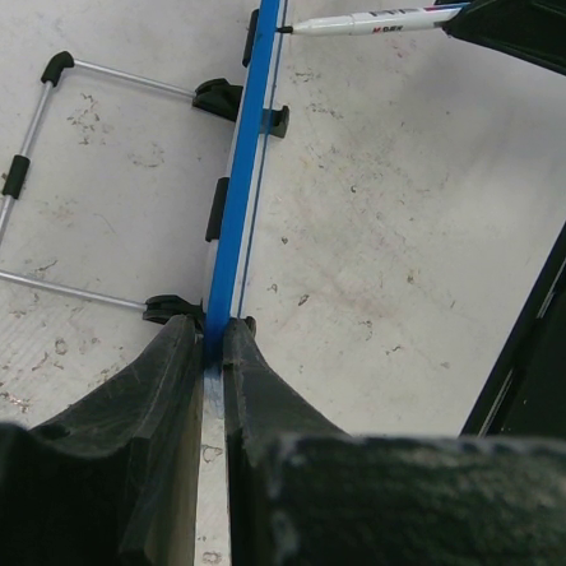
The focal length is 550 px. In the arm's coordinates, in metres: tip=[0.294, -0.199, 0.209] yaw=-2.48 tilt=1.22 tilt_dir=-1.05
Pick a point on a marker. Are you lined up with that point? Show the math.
Marker: pixel (391, 21)
Where the gripper would land if it went straight down: (103, 388)
Gap right in the picture ≈ 0.098 m
Gap up in the picture ≈ 0.160 m
Picture right, in the arm's axes = (cos(yaw), sin(yaw)) = (cos(-2.48), sin(-2.48)) = (-0.789, -0.614)
Picture up, in the arm's axes = (-sin(yaw), cos(yaw)) = (0.614, -0.789)
Move = gap right · picture right + gap up · picture up = 0.098 · (-0.789, -0.614) + 0.160 · (0.614, -0.789) = (0.021, -0.186) m
Goal = tip + move = (0.294, -0.199) + (0.021, -0.186) = (0.315, -0.385) m
Distance to move = √(0.021² + (-0.186)²) = 0.187 m
Lined up (within 0.02 m)? 0.187 ≥ 0.02, so no
